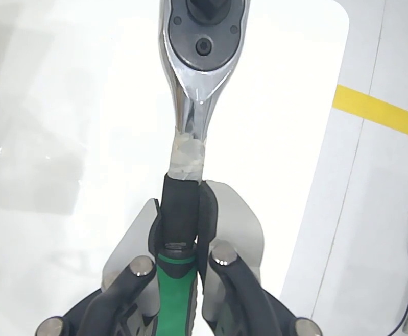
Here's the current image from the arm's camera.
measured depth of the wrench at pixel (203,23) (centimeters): 9
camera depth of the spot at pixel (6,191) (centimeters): 27
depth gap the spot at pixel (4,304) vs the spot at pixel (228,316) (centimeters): 19
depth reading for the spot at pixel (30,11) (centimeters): 28
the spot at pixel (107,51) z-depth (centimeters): 29
